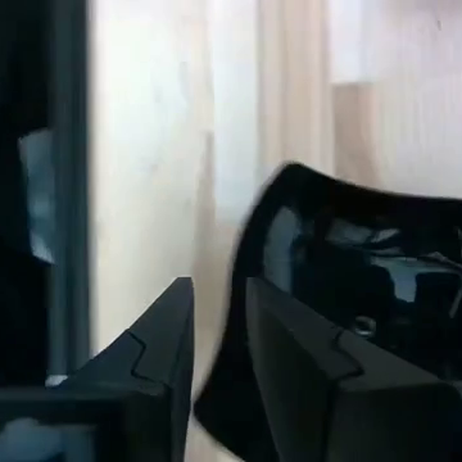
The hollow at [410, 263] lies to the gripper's right.
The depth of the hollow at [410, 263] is 126 millimeters.
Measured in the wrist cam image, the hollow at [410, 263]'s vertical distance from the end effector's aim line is 2 millimeters up.
